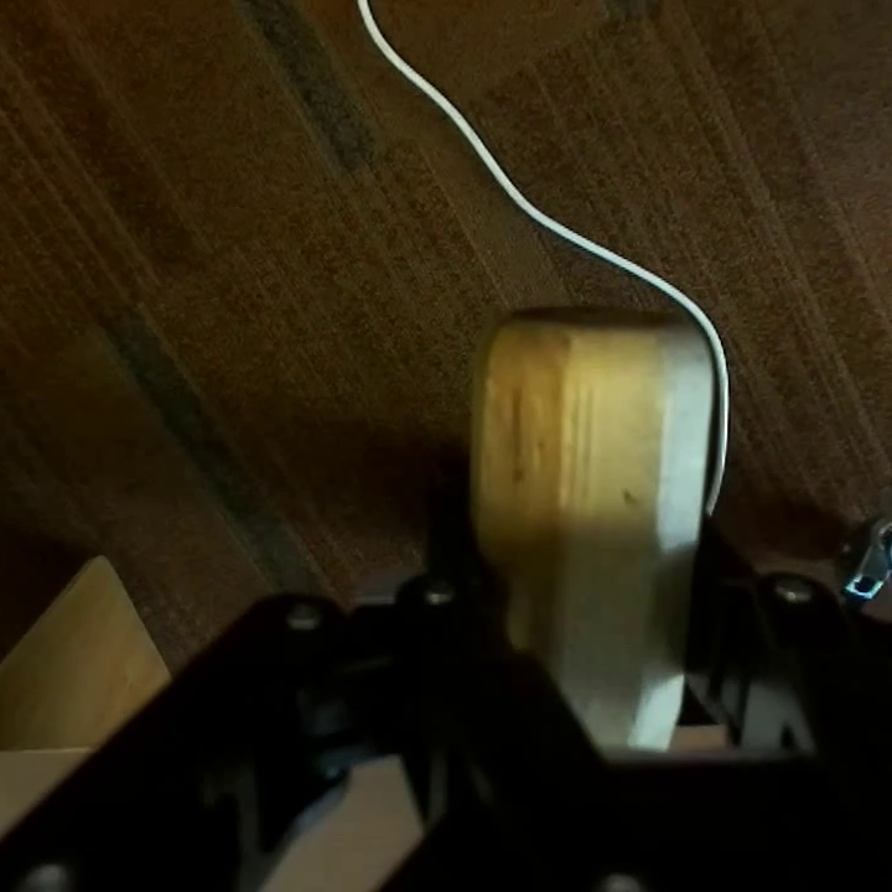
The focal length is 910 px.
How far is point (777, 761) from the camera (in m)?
0.10
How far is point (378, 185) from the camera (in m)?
0.96
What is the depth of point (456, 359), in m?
1.02
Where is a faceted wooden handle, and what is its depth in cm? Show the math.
Pixel: (587, 434)
Edges: (472, 519), (697, 538)
Size in the image = √((697 - 472)² + (538 - 519)²) = 226 px
Physical size ≈ 3.5 cm
Distance from the camera = focal length · physical size / size in the image = 910 · 3.5 / 226 = 14.1 cm
